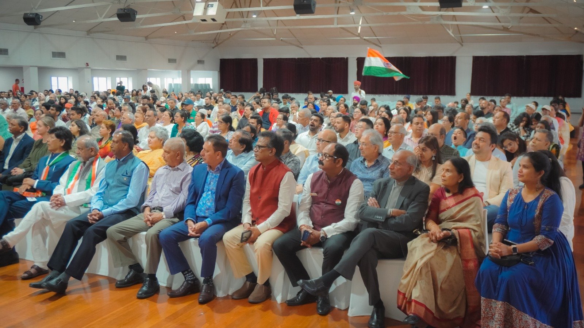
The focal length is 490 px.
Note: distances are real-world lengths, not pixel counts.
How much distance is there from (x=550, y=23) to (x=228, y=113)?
10639 mm

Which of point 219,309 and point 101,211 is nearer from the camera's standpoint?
point 219,309

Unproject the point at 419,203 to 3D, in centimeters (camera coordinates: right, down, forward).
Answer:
(79, 24, 300)

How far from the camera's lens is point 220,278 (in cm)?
346

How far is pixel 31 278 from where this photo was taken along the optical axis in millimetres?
3781

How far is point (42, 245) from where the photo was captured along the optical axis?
392 centimetres

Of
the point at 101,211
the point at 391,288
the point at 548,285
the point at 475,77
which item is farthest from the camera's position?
the point at 475,77

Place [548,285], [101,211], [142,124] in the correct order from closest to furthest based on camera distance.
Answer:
[548,285], [101,211], [142,124]

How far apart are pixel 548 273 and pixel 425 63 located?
17243 mm

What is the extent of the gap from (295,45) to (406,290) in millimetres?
18568

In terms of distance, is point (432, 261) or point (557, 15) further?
point (557, 15)

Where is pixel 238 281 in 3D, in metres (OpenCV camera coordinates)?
(-0.39, 0.85, 3.50)

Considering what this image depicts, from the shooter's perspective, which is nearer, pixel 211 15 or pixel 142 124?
pixel 142 124

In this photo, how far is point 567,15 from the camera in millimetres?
11812

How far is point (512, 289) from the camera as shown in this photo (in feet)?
8.35

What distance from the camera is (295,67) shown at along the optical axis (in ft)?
70.1

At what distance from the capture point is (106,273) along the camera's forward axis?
3.85 m

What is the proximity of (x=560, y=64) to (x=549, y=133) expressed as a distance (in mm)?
14944

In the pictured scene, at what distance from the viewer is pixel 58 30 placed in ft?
55.2

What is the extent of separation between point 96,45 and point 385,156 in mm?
16514

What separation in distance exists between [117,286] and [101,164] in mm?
1099

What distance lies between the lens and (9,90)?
1443 cm

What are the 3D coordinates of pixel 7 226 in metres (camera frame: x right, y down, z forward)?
(-2.48, 0.55, 4.24)
